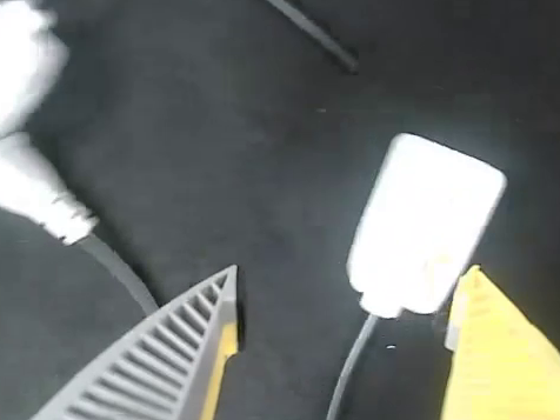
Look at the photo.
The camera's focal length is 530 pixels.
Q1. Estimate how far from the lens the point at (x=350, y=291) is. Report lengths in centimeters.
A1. 18.4cm

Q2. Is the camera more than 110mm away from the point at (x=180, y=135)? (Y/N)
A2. Y

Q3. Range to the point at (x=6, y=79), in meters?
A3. 0.145m

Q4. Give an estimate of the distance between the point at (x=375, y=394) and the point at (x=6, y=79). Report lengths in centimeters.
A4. 15.5cm

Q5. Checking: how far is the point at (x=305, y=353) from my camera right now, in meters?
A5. 0.189m

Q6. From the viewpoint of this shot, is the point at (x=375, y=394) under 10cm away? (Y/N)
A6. N

